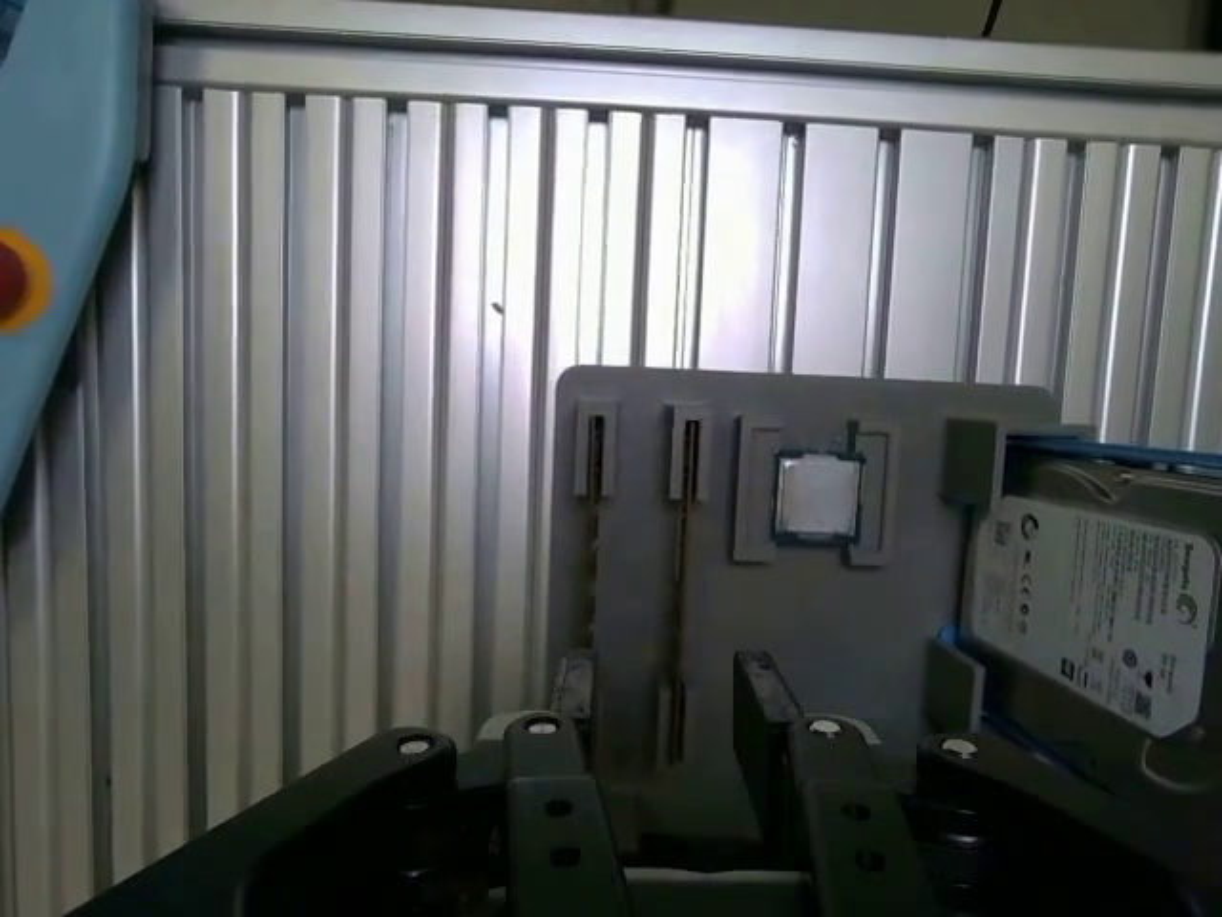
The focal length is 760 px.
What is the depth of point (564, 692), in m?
0.135
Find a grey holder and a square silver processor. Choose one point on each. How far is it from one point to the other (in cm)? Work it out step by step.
Grey holder: at (900, 633), depth: about 31.4 cm
Square silver processor: at (818, 497), depth: about 29.7 cm
Gap across the image: about 7.0 cm
Depth gap = 31.4 - 29.7 = 1.7 cm
Straight-line distance = sqrt(gap across the image^2 + depth gap^2) = sqrt(7.0^2 + 1.7^2) = 7.2 cm
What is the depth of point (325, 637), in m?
0.316
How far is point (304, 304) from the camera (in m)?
0.302
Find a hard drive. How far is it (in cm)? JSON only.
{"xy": [1100, 591], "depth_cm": 23.1}
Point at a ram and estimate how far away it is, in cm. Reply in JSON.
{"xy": [682, 554], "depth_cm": 30.4}
